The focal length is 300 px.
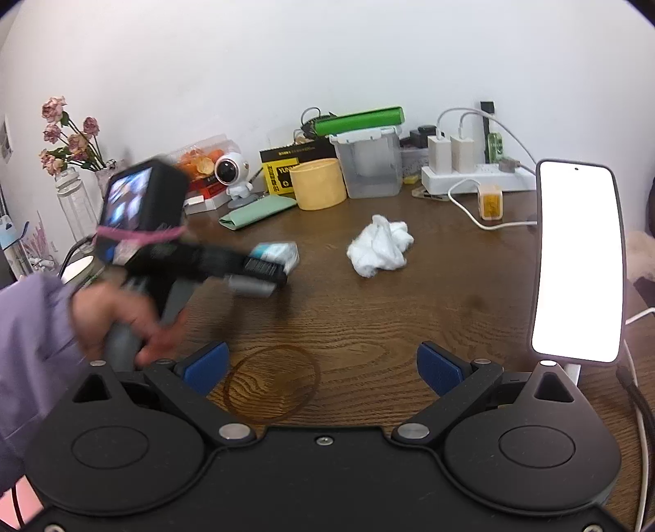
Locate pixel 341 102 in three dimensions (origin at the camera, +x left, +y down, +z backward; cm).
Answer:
(-3.3, -38.0, -58.8)

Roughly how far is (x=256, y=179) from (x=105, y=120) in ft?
2.32

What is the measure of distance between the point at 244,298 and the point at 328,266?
9.9 cm

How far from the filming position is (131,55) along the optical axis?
2.051ft

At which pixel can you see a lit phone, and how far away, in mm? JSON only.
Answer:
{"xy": [579, 262], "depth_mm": 146}

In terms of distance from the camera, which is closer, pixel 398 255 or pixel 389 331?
pixel 389 331

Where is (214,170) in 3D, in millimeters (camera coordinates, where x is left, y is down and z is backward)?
(266, -254, -660)

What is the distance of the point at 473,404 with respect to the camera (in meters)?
0.06

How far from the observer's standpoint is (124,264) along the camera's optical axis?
0.654 feet

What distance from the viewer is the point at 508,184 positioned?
0.41 metres

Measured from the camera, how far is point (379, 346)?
0.724ft

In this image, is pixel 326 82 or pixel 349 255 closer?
pixel 349 255

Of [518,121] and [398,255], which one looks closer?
[398,255]

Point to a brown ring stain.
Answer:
(272, 383)

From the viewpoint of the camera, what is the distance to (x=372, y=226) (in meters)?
0.33

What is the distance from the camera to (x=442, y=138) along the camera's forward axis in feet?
1.35

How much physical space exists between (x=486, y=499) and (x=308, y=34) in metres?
0.75

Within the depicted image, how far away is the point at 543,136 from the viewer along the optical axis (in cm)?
46.7

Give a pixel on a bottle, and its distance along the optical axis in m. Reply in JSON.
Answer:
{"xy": [77, 203], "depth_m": 0.692}

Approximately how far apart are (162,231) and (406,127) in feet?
1.80
